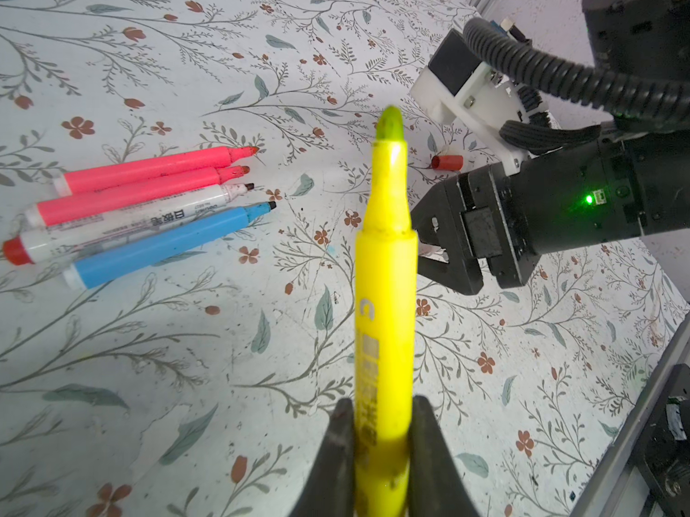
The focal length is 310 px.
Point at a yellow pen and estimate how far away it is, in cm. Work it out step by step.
Position in the image: (388, 492)
Edge pixels: (355, 311), (414, 312)
Span in the image = sqrt((414 - 355)^2 + (312 - 311)^2) = 59 px
Actual span: about 1.2 cm
Distance from the camera = focal length * actual span / span in the image = 310 * 1.2 / 59 = 6.3 cm
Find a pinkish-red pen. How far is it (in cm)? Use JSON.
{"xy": [92, 179], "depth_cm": 18.7}
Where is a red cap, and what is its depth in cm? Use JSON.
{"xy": [18, 248], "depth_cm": 15.6}
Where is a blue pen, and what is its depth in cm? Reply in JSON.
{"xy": [101, 268], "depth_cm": 17.0}
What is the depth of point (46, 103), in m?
0.206
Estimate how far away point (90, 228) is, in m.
0.174
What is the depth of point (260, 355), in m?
0.198
